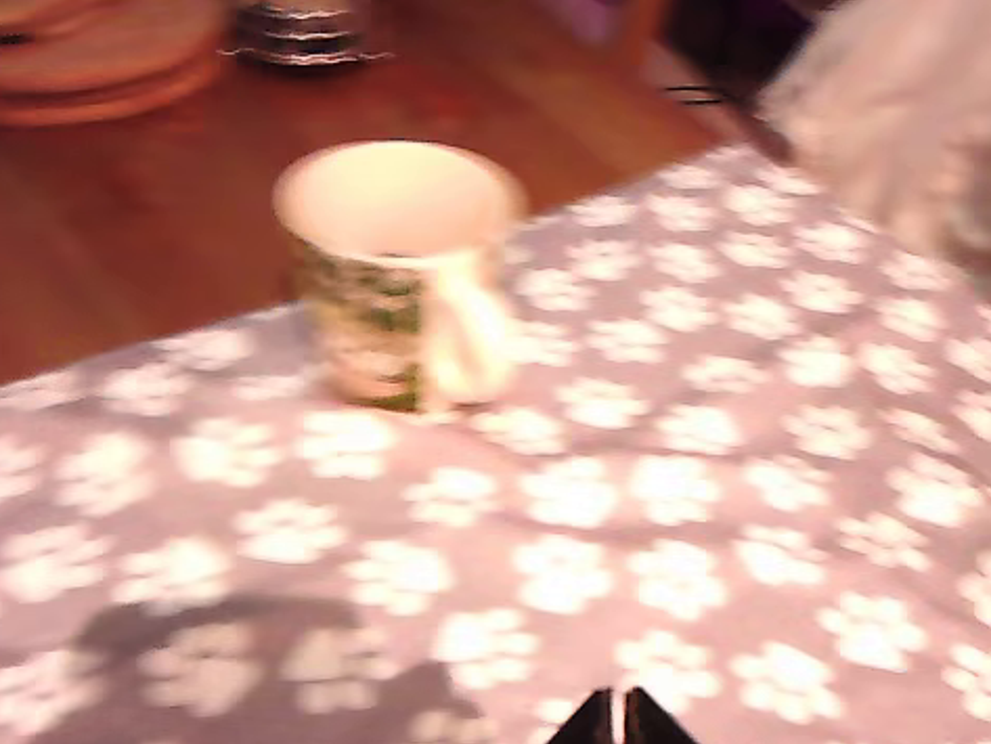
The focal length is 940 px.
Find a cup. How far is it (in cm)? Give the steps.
Pixel: (397, 227)
Opposite edges: (386, 406), (403, 140)
Span in pixels = sqrt((403 - 386)^2 + (406 - 140)^2) = 267 px
Actual span: about 10.7 cm
Depth = focal length * actual span / span in pixels = 940 * 10.7 / 267 = 37.7 cm
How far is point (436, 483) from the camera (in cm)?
36.4
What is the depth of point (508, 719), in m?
0.302
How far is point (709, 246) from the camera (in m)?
0.497
